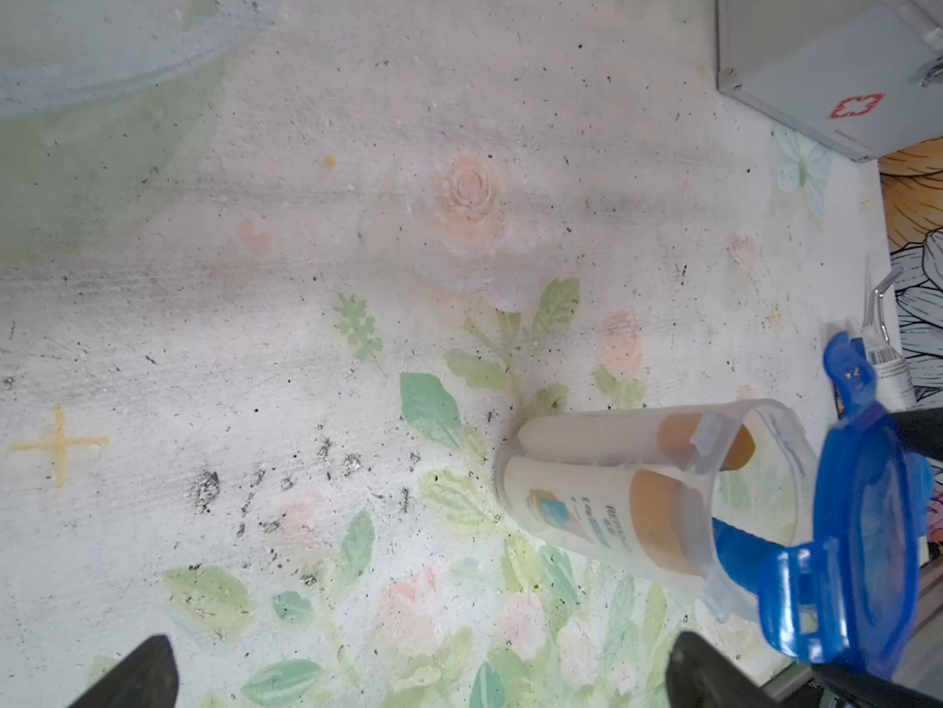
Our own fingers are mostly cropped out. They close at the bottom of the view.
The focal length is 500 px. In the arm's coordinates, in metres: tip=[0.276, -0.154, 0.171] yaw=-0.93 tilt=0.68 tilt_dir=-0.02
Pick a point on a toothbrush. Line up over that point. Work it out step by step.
Toothbrush: pixel (741, 539)
Where the gripper would land: (277, 512)
Error right in the image ≈ 0.167 m
Error up in the image ≈ -0.006 m
Image right, in the arm's axes = (cos(yaw), sin(yaw)) = (cos(-0.93), sin(-0.93)) = (0.598, -0.802)
Image up, in the arm's axes = (-sin(yaw), cos(yaw)) = (0.802, 0.598)
Move = error right * image right + error up * image up = 0.167 * (0.598, -0.802) + (-0.006) * (0.802, 0.598) = (0.095, -0.138) m
Target = tip + move = (0.276, -0.154) + (0.095, -0.138) = (0.371, -0.292) m
Length of the move = sqrt(0.095^2 + (-0.138)^2) = 0.168 m
Lined up already (within 0.02 m)? 0.168 >= 0.02, so no
